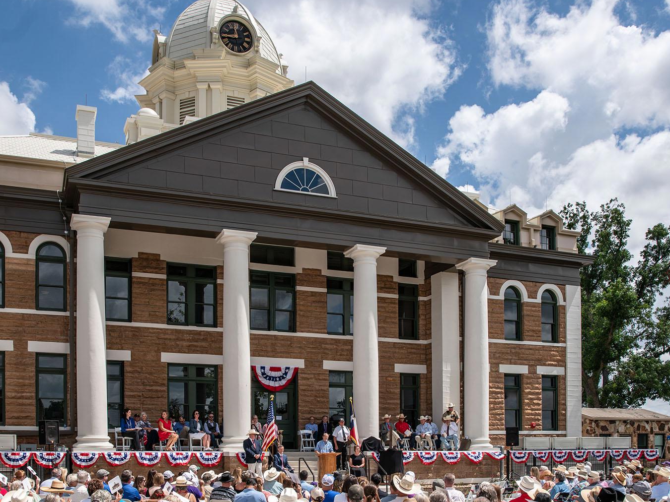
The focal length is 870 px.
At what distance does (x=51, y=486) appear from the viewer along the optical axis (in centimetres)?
1333

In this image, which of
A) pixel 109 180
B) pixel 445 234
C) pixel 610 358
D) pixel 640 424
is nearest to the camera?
pixel 109 180

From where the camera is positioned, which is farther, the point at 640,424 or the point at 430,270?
the point at 640,424

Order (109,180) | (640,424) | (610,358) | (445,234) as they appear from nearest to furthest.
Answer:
1. (109,180)
2. (445,234)
3. (640,424)
4. (610,358)

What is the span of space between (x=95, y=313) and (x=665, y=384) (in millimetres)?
35936

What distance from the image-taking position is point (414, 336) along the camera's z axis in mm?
30211

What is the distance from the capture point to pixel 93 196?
910 inches

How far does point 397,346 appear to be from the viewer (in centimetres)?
2963

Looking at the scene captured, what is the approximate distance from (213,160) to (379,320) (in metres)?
8.20

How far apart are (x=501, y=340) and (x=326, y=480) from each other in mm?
17749

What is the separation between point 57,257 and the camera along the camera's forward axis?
973 inches

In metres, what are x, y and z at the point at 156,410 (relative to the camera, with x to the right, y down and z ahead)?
(-5.33, 4.77, 25.69)

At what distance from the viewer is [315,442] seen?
27.0 meters

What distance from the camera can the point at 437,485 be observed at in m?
11.4

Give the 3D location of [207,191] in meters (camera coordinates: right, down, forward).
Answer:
(-3.62, -1.69, 24.64)

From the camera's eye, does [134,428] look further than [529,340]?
No

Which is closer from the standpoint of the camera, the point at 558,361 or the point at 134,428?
the point at 134,428

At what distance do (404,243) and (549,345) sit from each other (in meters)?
8.48

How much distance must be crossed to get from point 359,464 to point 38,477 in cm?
792

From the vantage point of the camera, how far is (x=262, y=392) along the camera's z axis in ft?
90.3

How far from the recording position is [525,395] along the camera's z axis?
31.4 m

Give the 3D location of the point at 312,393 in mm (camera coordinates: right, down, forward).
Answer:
(-742, 4602, 28113)

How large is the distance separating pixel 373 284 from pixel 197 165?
6380 mm
